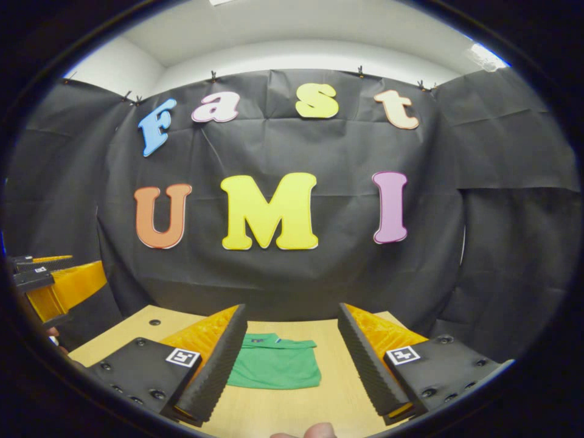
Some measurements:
Is the shirt seen at (277, 368) less than 0.7 meters out from the lens?
yes

How far away from the viewer does the surface at (124, 252) sit? Tell me briefly.
I'd estimate 0.615 meters.

Report the depth value at the surface at (190, 196). Tell me briefly.
The camera is 0.681 meters from the surface at (190, 196).

